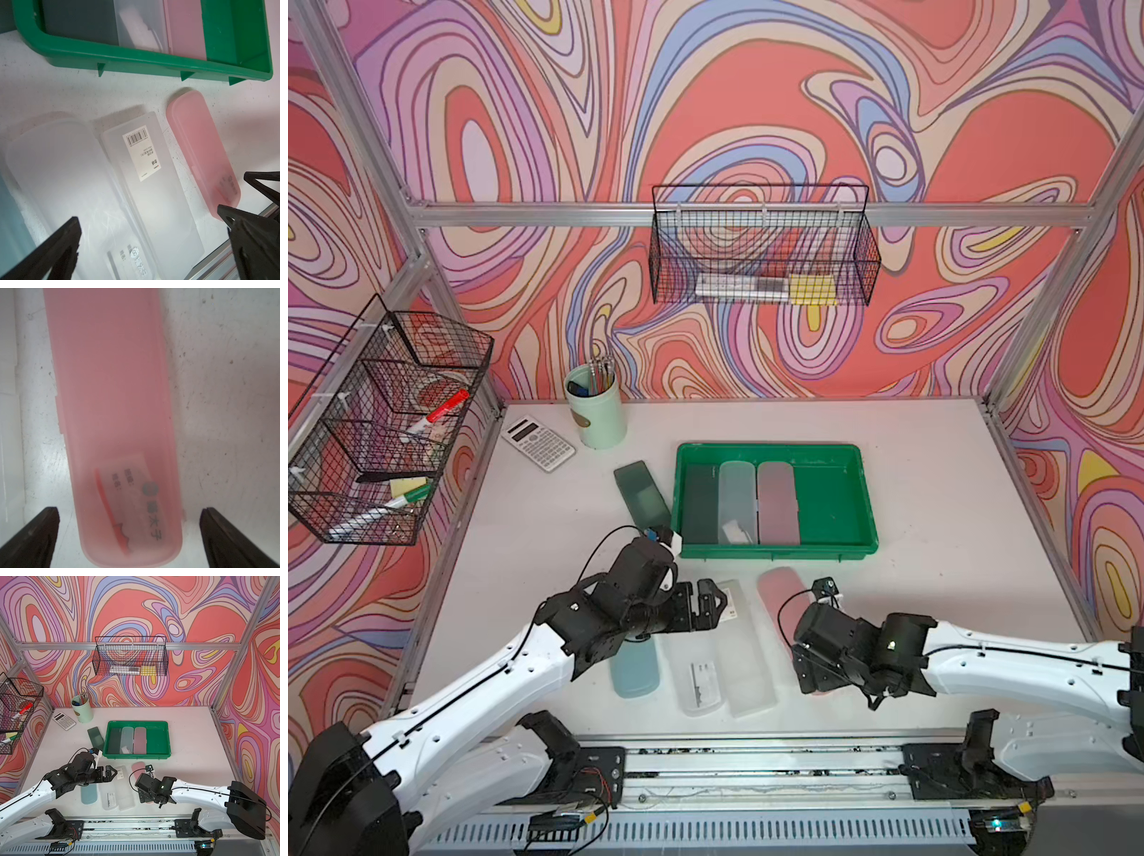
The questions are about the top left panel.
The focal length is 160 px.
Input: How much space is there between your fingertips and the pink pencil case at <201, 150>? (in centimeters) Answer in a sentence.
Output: Distance from the claw tips to the pink pencil case at <201, 150> is estimated at 17.4 centimeters.
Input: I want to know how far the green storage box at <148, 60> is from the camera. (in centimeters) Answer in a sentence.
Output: The distance between the lens and the green storage box at <148, 60> is 15.4 centimeters.
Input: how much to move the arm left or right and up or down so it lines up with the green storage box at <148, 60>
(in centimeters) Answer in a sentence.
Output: The horizontal and vertical correction to target the green storage box at <148, 60> is 0.6 centimeters to the left and 8.2 centimeters up.
